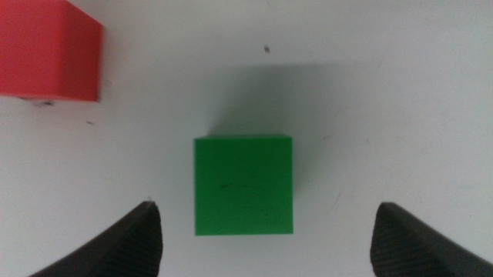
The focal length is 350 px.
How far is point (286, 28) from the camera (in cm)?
22.3
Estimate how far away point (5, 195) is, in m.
0.228
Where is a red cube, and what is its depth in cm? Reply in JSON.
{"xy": [50, 34], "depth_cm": 16.1}
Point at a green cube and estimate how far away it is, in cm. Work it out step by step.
Pixel: (243, 162)
Edges: (242, 136), (244, 234)
Size in the image = √((244 − 242)² + (234 − 136)²) = 98 px
Actual size ≈ 4.8 cm
Distance from the camera = focal length × actual size ÷ size in the image = 350 × 4.8 ÷ 98 = 17.1 cm
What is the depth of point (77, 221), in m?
0.230
